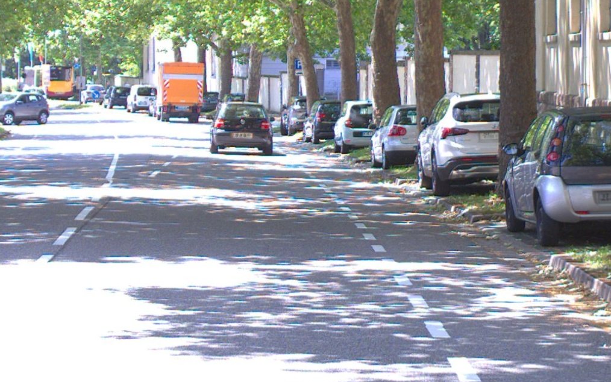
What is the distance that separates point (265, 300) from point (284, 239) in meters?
6.98

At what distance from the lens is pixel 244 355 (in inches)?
502

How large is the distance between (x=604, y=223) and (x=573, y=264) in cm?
309

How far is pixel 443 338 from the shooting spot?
13.7m

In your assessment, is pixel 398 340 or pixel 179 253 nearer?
pixel 398 340

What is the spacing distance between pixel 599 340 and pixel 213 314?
9.73ft

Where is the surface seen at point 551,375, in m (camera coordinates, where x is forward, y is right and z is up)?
(11.88, 1.41, -1.05)

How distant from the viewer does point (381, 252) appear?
70.5 feet

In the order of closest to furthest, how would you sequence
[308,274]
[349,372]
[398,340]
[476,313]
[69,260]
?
[349,372] < [398,340] < [476,313] < [308,274] < [69,260]

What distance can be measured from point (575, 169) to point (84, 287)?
657 cm

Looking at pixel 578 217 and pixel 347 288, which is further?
pixel 578 217

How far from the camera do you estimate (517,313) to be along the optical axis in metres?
15.4

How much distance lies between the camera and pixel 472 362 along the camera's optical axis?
41.0ft

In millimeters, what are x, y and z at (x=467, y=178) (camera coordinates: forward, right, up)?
(33581, 2645, 200)

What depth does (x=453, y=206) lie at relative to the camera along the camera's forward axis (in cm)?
3011

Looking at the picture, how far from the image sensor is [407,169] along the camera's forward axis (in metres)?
42.6

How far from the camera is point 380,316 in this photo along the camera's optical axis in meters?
14.9

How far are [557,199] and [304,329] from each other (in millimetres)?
8413

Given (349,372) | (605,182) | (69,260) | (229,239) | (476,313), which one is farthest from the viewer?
(229,239)

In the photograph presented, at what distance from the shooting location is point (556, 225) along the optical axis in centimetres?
2215

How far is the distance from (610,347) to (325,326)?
7.06 ft

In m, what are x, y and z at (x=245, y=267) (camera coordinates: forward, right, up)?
(19.28, -0.56, -0.71)
